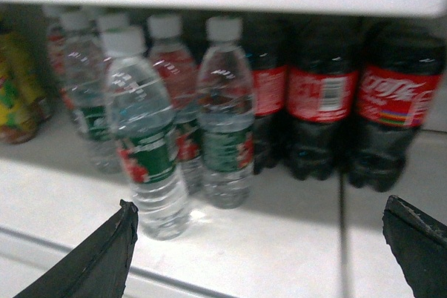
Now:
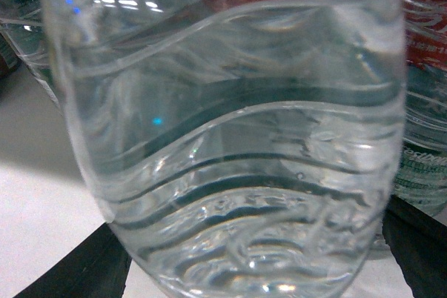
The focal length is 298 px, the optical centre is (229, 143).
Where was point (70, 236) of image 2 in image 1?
[74, 199]
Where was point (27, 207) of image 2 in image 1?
[52, 186]
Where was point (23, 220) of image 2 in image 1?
[50, 192]
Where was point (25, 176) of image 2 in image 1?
[52, 173]
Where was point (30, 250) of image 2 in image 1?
[52, 204]
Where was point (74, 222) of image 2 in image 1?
[77, 193]
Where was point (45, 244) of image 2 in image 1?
[61, 201]
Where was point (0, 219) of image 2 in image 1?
[37, 191]
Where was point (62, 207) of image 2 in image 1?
[72, 187]
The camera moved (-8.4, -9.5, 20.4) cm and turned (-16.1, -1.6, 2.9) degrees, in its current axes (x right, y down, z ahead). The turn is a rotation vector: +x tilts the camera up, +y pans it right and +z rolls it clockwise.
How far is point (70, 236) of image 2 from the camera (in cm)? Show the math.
In image 1: (74, 199)
Lens distortion: small
Without the rotation = (74, 199) rotated by (16.1, 1.6, -2.9) degrees = (88, 122)
Disparity in y = 122 − 236 = -114 px
Pixels from centre = 122 − 143 = -21 px
Depth = (focal length × move down − pixels from centre × move ahead) ÷ disparity = (298 × (-9.5) − (-21) × 20.4) ÷ (-114) = (-2831 − (-428.4)) ÷ (-114) = -2402.6 ÷ (-114) = 21.1 cm
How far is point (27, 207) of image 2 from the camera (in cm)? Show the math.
In image 1: (52, 186)
Lens distortion: small
Without the rotation = (52, 186) rotated by (16.1, 1.6, -2.9) degrees = (64, 110)
Disparity in y = 110 − 207 = -97 px
Pixels from centre = 110 − 143 = -33 px
Depth = (focal length × move down − pixels from centre × move ahead) ÷ disparity = (298 × (-9.5) − (-33) × 20.4) ÷ (-97) = (-2831 − (-673.2)) ÷ (-97) = -2157.8 ÷ (-97) = 22.2 cm
